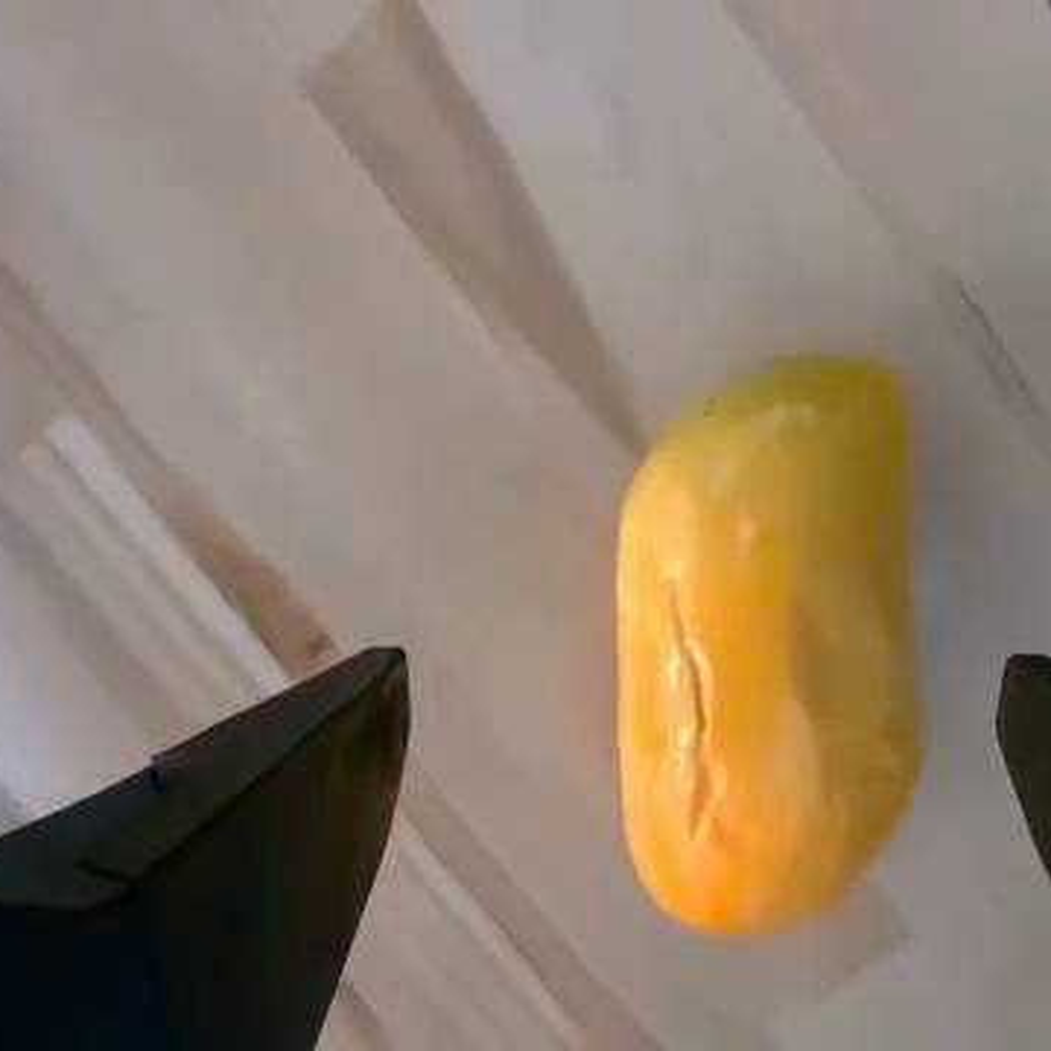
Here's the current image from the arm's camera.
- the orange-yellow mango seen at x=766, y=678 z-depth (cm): 16.4
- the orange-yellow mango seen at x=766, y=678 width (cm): 5.4
